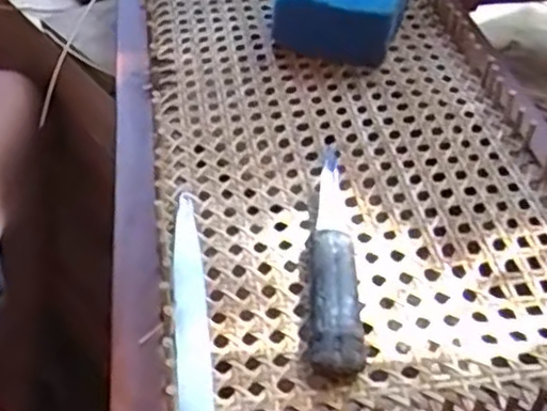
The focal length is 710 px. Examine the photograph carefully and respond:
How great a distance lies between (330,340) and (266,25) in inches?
12.76

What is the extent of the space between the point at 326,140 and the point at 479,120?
11.2cm

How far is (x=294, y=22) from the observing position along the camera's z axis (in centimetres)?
55.1

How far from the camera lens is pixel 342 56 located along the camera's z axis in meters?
0.542

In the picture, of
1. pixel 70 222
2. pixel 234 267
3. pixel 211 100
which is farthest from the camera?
pixel 70 222

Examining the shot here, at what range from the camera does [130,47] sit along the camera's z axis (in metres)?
0.539

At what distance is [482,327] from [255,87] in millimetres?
242

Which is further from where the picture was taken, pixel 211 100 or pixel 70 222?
pixel 70 222

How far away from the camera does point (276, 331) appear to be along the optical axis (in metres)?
0.359

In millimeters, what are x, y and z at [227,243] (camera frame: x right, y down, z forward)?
(-26, 22, 401)

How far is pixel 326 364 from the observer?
331 millimetres

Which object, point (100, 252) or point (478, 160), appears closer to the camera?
point (478, 160)

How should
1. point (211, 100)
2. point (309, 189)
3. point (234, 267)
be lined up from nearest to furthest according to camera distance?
point (234, 267) → point (309, 189) → point (211, 100)

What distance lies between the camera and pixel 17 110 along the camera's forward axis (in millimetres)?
673

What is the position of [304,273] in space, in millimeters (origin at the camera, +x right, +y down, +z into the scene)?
(17, 37, 385)

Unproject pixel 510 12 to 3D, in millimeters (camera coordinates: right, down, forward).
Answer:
(252, -206, 756)

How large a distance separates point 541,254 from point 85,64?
0.396 meters

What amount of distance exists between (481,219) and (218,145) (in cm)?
17.2

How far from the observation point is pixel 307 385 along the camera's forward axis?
1.104 feet

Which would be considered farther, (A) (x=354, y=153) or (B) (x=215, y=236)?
(A) (x=354, y=153)

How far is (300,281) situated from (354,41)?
8.86 inches

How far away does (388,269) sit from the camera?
0.392m

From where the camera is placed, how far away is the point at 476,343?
0.359 m
